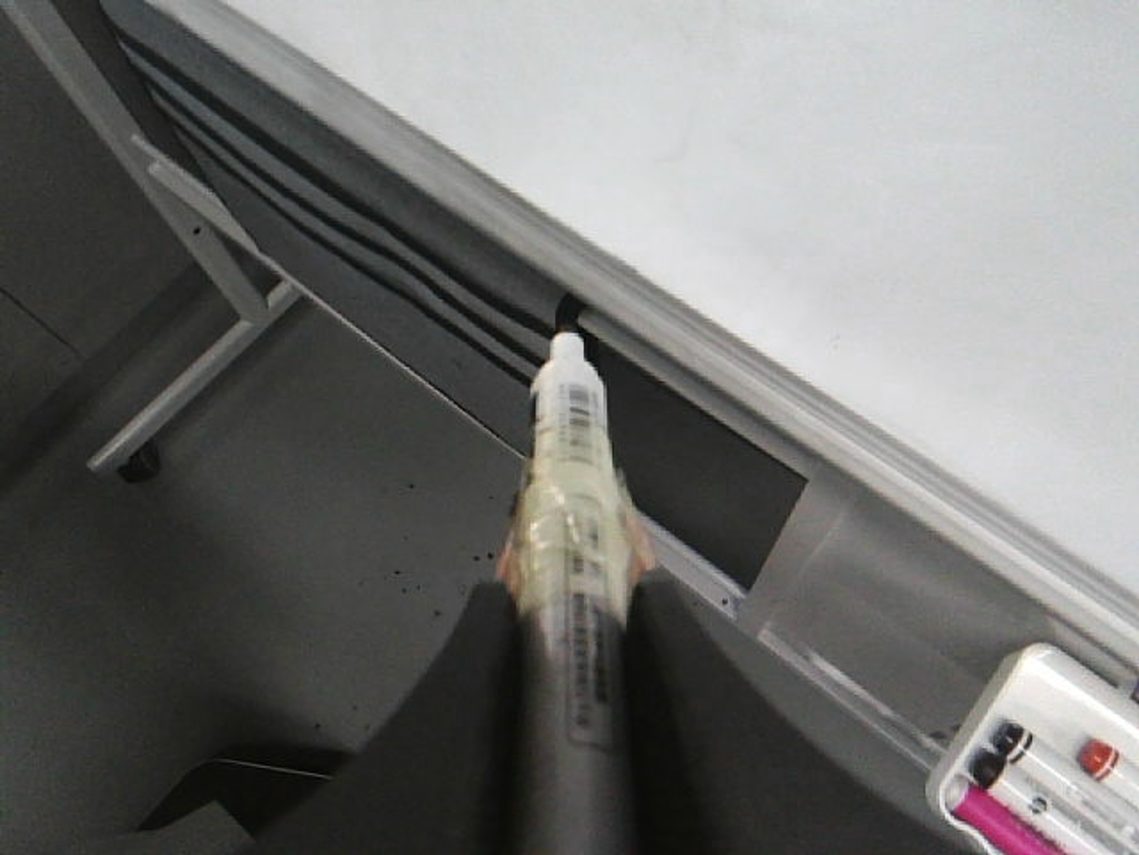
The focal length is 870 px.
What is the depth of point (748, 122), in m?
0.254
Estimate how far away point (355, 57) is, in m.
0.333
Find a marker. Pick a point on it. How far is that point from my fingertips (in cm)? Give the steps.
Where the fingertips would meet: at (582, 645), depth ≈ 11.7 cm
Marker: at (573, 447), depth ≈ 14.1 cm
Ahead = object depth - fingertip depth = 14.1 - 11.7 = 2.4 cm
Right of the fingertips ≈ -0.1 cm
Down from the fingertips ≈ -2.5 cm
Distance = √(ahead² + right² + down²) = √(2.4² + (-0.1)² + (-2.5)²) = 3.5 cm
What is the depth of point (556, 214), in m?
0.307
